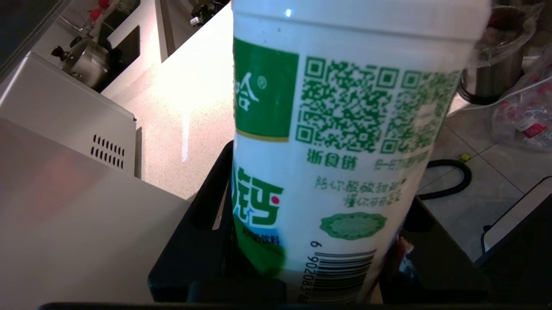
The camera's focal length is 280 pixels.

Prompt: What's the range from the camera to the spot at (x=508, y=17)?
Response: Approximately 36.8 inches.

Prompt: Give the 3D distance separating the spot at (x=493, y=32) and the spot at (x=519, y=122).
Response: Approximately 12.6 inches.

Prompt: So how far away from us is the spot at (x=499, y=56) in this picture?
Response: Approximately 35.3 inches.

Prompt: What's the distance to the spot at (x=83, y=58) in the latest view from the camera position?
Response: Approximately 42.1 inches.

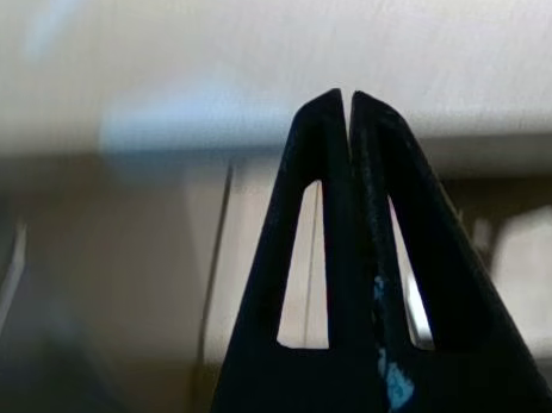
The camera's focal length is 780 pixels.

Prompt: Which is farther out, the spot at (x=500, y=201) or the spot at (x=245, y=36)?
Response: The spot at (x=500, y=201).

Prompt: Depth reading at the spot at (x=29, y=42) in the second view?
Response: Approximately 24.7 inches.

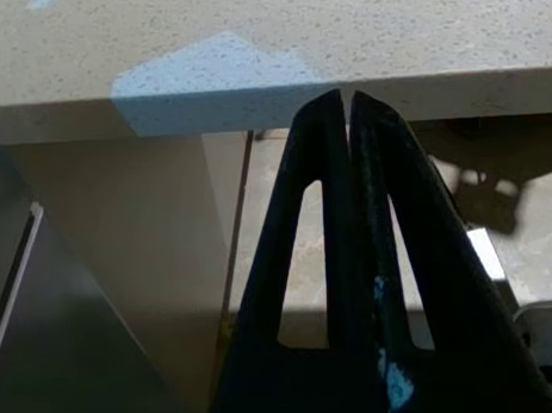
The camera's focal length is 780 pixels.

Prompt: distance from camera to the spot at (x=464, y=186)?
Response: Approximately 55.8 inches.

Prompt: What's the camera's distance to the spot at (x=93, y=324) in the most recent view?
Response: Approximately 24.7 inches.

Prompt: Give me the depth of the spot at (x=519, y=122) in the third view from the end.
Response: Approximately 37.2 inches.

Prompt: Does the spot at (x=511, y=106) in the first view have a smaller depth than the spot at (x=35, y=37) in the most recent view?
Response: No.

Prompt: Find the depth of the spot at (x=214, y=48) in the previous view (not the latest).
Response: Approximately 22.6 inches.

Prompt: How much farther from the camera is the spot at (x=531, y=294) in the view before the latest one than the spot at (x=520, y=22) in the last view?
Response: 33.2 inches.

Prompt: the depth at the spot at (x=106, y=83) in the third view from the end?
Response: Approximately 45.3 inches.

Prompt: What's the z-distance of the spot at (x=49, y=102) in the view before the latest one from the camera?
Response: Approximately 22.4 inches.

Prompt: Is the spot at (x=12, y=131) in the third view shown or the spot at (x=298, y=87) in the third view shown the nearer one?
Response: The spot at (x=298, y=87) in the third view shown.

